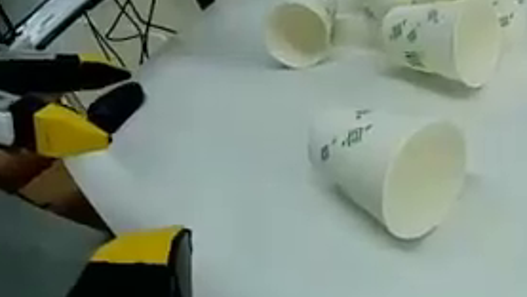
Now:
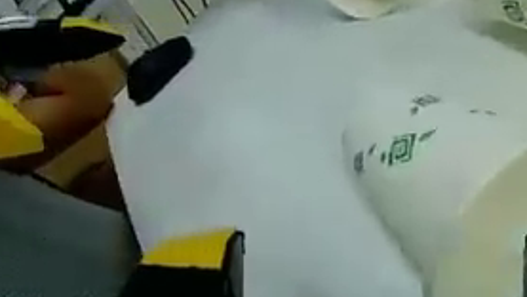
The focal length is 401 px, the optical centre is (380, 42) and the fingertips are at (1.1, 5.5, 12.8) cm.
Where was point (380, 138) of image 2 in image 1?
[339, 133]
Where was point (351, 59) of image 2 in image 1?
[292, 98]
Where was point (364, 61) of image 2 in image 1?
[303, 98]
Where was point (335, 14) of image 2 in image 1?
[274, 64]
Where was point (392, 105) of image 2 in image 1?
[340, 117]
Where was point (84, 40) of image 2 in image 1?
[98, 74]
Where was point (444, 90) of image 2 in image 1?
[373, 106]
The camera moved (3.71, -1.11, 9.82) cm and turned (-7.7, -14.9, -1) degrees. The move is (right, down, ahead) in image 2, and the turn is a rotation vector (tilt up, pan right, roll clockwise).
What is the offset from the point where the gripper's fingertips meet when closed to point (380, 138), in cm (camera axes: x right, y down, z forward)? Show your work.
In image 1: (339, 133)
Lens distortion: small
Without the rotation = (339, 133) rotated by (7.7, 14.9, 1) degrees = (443, 78)
Shift in x = 443 − 380 = 63 px
Pixels from centre = 443 − 380 = 63 px
Depth = (focal length × move right − pixels from centre × move ahead) ÷ shift = (401 × 3.71 − 63 × 9.82) ÷ 63 = (1487.71 − 618.66) ÷ 63 = 869.05 ÷ 63 = 13.8 cm
Right of the camera = (x − centre x) × depth ÷ focal length = (380 − 380) × 13.8 ÷ 401 = 0.0 cm
Down from the camera = (y − centre y) × depth ÷ focal length = (138 − 42) × 13.8 ÷ 401 = 3.3 cm
From the fingertips = (right, down, depth) − fingertips = (0.0, 3.3, 13.8) − (1.1, 5.5, 12.8) = (-1.1, -2.2, 1.0) cm
Is that point where the fingertips would close? no
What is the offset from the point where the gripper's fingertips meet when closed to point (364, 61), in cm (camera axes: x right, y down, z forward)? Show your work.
In image 1: (303, 98)
Lens distortion: small
Without the rotation = (303, 98) rotated by (7.7, 14.9, 1) degrees = (408, 43)
Shift in x = 408 − 364 = 44 px
Pixels from centre = 408 − 380 = 28 px
Depth = (focal length × move right − pixels from centre × move ahead) ÷ shift = (401 × 3.71 − 28 × 9.82) ÷ 44 = (1487.71 − 274.96) ÷ 44 = 1212.75 ÷ 44 = 27.6 cm
Right of the camera = (x − centre x) × depth ÷ focal length = (364 − 380) × 27.6 ÷ 401 = -1.1 cm
Down from the camera = (y − centre y) × depth ÷ focal length = (61 − 42) × 27.6 ÷ 401 = 1.3 cm
From the fingertips = (right, down, depth) − fingertips = (-1.1, 1.3, 27.6) − (1.1, 5.5, 12.8) = (-2.2, -4.2, 14.8) cm
Is that point where the fingertips would close? no
